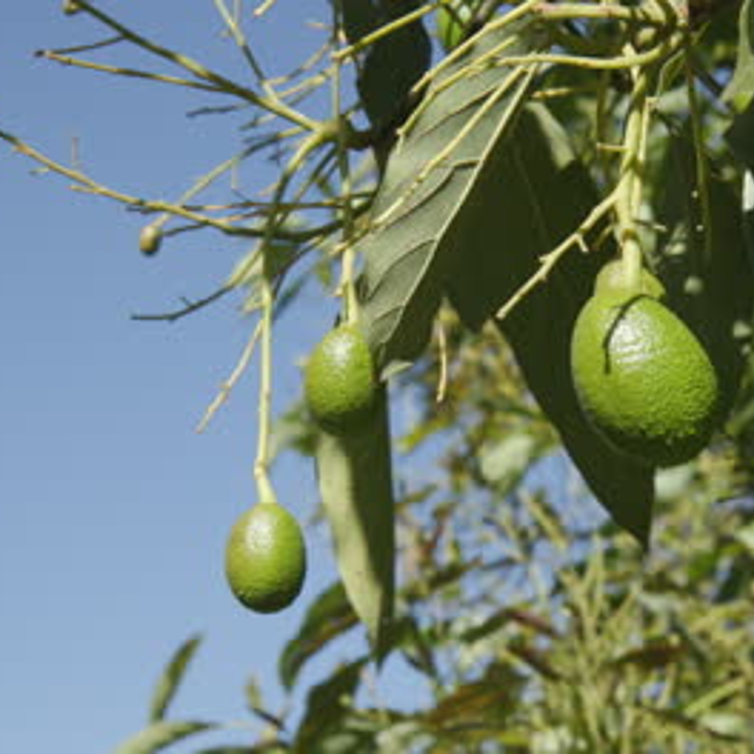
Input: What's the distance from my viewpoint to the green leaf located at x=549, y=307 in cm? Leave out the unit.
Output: 88.8
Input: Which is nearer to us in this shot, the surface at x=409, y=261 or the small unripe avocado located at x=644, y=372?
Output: small unripe avocado located at x=644, y=372
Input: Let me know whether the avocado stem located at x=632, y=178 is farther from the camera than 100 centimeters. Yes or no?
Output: No.
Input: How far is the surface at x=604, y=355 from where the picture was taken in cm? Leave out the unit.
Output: 70.5
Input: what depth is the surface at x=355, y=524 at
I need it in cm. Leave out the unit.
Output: 91.8
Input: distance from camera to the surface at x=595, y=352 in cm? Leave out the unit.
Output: 70.8
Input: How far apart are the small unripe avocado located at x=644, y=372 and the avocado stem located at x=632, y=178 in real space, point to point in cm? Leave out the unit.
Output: 7.4
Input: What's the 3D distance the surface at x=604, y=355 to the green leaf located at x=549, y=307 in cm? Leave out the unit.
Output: 18.4
